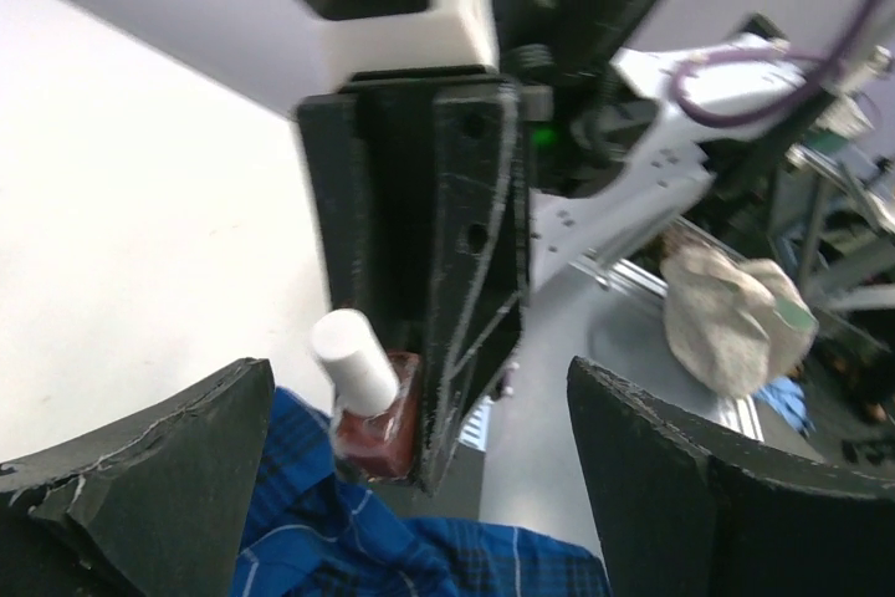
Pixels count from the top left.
jaws left of the little bottle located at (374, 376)?
A: No
B: Yes
Answer: A
Would you say the white cap located at (348, 351) is to the right of my fingertips?
A: No
B: Yes
Answer: A
